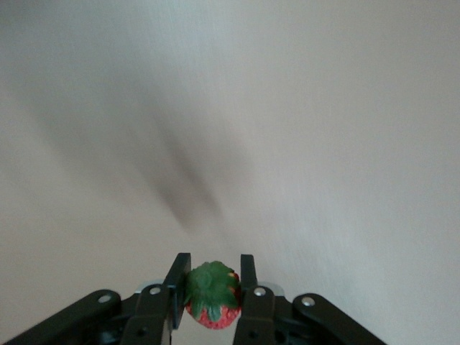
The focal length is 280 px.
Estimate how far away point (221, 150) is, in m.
0.212
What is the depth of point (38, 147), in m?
0.212
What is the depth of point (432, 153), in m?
0.213
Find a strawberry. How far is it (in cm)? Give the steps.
Position in the image: (213, 295)
Opposite edges: (212, 261), (212, 328)
Apparent size = 328 - 261 = 67 px
Physical size ≈ 3.0 cm
Distance from the camera = focal length * physical size / apparent size = 280 * 3.0 / 67 = 12.5 cm
